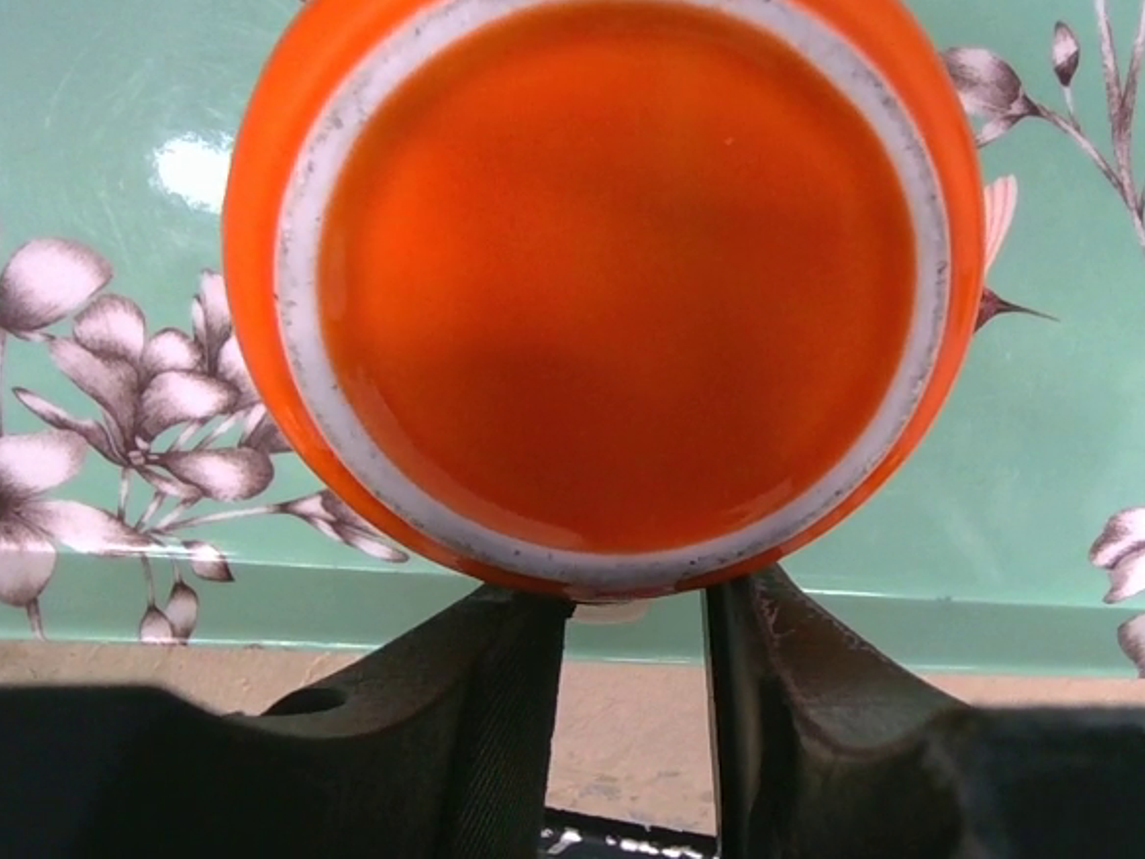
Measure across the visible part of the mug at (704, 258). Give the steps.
Real size ≈ 8.1 cm
Edges: (224, 258), (983, 258)
Apparent size = 983 − 224 = 759 px
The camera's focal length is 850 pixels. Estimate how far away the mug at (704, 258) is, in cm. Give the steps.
Distance = focal length × real size ÷ apparent size = 850 × 8.1 ÷ 759 = 9.1 cm
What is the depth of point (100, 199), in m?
0.154
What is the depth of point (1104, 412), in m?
0.209
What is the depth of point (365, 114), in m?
0.078
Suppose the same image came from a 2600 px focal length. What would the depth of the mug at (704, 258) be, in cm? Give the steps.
Distance = focal length × real size ÷ apparent size = 2600 × 8.1 ÷ 759 = 27.7 cm
